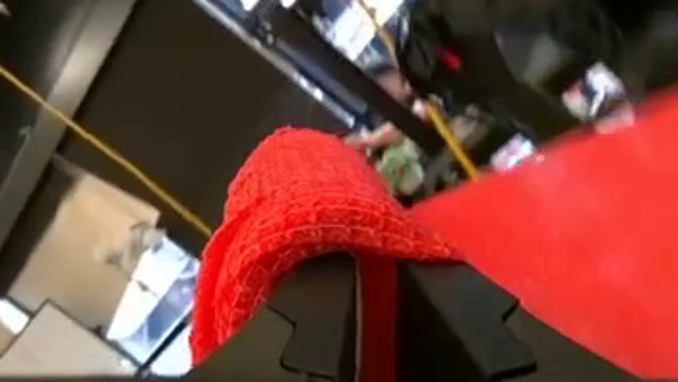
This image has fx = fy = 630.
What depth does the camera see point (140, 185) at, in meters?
4.145 meters
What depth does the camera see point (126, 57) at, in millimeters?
3694 millimeters
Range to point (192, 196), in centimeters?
392.5 centimeters
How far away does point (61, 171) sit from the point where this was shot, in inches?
168.3 inches
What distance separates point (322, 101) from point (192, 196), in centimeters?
106.5 centimeters
